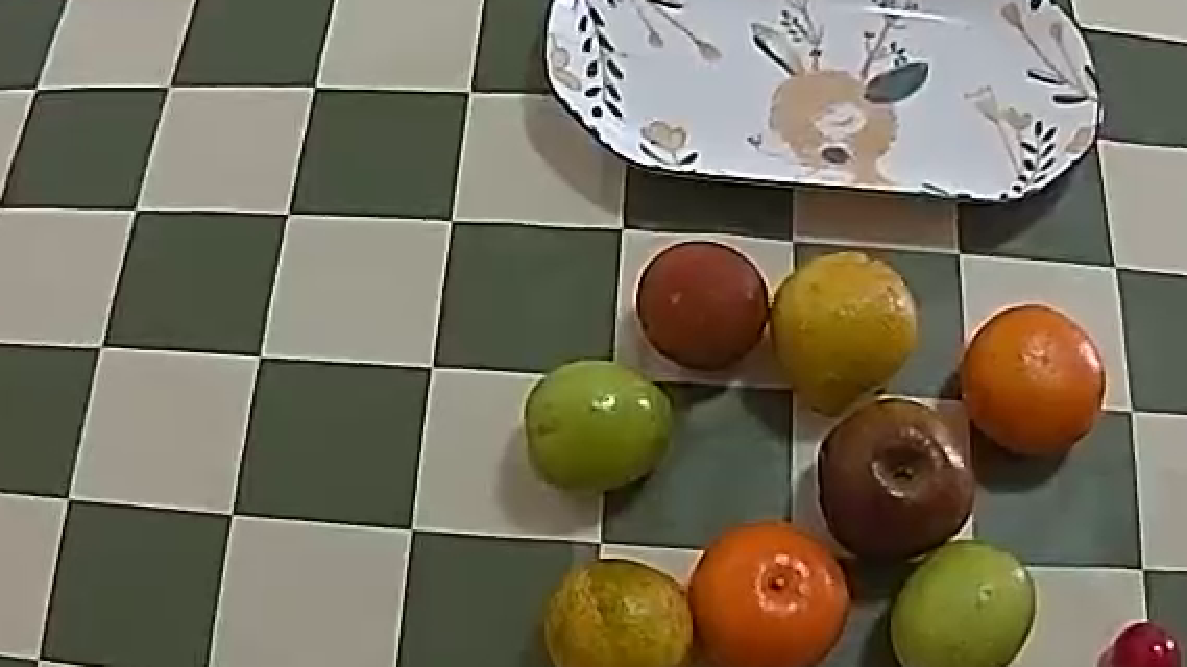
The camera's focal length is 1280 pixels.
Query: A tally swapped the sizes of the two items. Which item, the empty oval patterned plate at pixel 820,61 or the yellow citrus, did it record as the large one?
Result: the yellow citrus
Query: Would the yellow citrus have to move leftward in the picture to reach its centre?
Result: yes
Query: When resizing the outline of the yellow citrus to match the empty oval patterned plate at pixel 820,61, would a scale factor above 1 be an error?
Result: no
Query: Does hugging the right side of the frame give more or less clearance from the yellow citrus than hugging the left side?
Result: less
